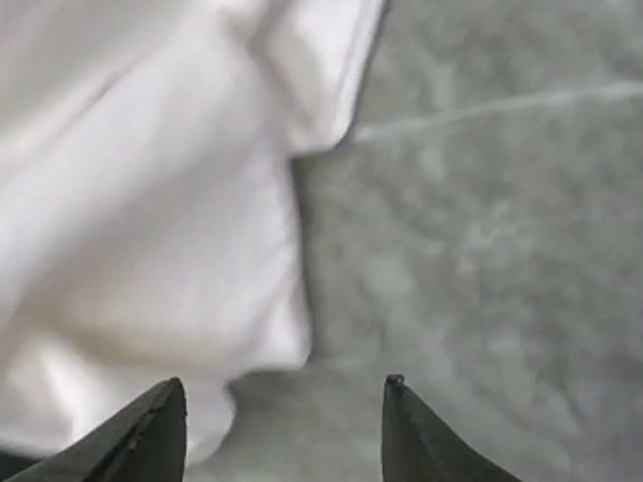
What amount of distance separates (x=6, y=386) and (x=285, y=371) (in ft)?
0.32

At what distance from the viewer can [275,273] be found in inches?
9.44

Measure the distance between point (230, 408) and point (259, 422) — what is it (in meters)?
0.02

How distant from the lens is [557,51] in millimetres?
205

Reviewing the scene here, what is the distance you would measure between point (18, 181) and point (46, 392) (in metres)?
0.06

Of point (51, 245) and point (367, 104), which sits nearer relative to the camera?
point (51, 245)

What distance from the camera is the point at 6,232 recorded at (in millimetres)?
194

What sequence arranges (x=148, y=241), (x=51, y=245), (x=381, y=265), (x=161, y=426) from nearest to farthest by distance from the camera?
(x=161, y=426) < (x=51, y=245) < (x=148, y=241) < (x=381, y=265)

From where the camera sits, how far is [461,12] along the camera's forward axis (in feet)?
0.69

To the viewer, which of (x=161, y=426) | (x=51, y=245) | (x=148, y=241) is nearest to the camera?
(x=161, y=426)

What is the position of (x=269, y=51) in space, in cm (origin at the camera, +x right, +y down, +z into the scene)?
(-1.5, -5.5, 22.9)

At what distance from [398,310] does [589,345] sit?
0.192ft

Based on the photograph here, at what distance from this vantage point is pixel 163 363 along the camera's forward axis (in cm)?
24.1

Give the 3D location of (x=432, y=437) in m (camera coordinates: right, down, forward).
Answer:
(0.016, 0.028, 0.110)

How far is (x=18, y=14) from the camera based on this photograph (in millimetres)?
203

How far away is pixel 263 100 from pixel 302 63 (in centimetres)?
1.9

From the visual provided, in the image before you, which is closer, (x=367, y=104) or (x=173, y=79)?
(x=173, y=79)

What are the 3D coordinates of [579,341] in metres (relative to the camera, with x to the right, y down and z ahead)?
(0.077, 0.030, 0.231)

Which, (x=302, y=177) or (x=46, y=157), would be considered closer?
(x=46, y=157)

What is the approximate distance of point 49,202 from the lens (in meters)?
0.20

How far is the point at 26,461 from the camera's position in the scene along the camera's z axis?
329 millimetres

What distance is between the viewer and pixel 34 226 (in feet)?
0.64

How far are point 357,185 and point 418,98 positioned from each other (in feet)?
0.10
